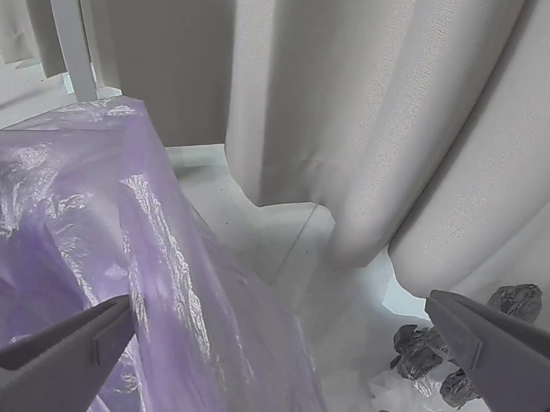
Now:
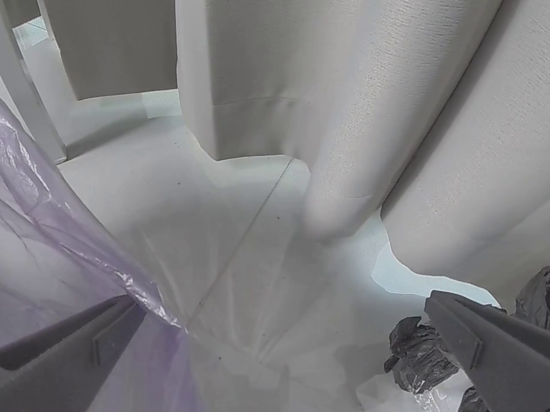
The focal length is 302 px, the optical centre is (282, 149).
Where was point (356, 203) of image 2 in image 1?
[370, 242]
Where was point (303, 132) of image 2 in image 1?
[327, 186]
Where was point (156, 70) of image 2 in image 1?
[205, 130]
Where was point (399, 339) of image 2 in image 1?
[400, 340]
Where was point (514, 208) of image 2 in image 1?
[483, 245]
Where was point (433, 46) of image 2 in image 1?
[421, 145]
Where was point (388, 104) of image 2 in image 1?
[393, 179]
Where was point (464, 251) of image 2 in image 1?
[450, 279]
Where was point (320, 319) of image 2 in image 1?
[341, 331]
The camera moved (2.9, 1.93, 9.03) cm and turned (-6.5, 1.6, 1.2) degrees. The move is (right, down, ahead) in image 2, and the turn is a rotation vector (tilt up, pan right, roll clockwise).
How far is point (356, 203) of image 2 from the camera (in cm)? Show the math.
Match in image 1: (370, 242)
Lens distortion: small
Without the rotation = (370, 242) rotated by (6.5, -1.6, -1.2) degrees = (360, 203)
Disparity in x = 360 - 356 = 4 px, too small to triangulate
Depth by eye ≈ 22.1 cm
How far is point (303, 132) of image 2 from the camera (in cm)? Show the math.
Match in image 1: (327, 186)
Lens distortion: small
Without the rotation = (327, 186) rotated by (6.5, -1.6, -1.2) degrees = (319, 151)
Disparity in y = 151 - 132 = 19 px
Pixels from centre = 151 - 149 = 2 px
Depth = (focal length * move down - pixels from centre * move ahead) / disparity = (302 * 1.93 - 2 * 9.03) / 19 = (582.86 - 18.06) / 19 = 564.8 / 19 = 29.7 cm
